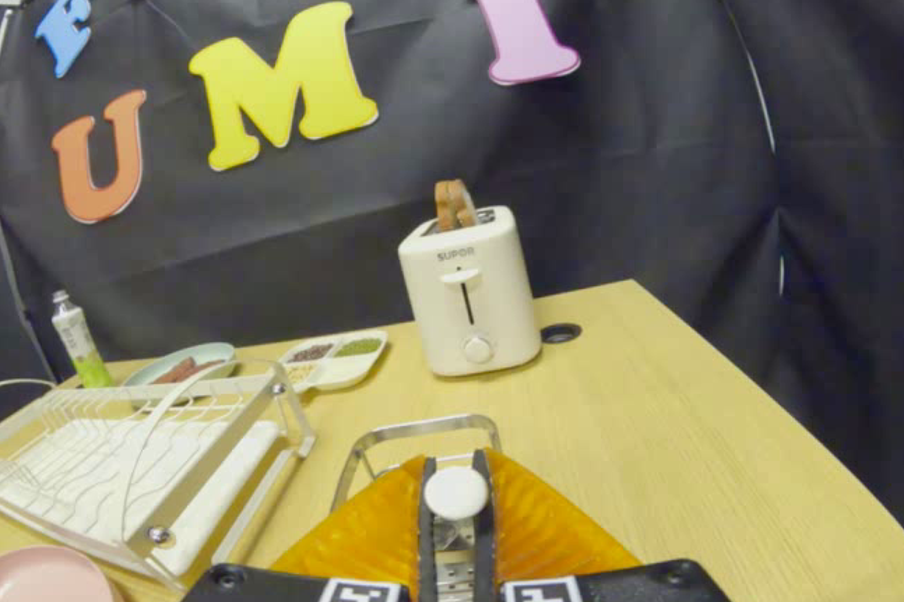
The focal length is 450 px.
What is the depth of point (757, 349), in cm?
77.8
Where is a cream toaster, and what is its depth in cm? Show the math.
Location: (460, 261)
Edges: (412, 307), (526, 279)
Apparent size = √((526 - 412)² + (307 - 279)²) = 117 px
True size ≈ 11.5 cm
Depth = focal length · true size / apparent size = 450 · 11.5 / 117 = 44.2 cm
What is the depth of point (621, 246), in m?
0.755
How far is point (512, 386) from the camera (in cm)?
42.3
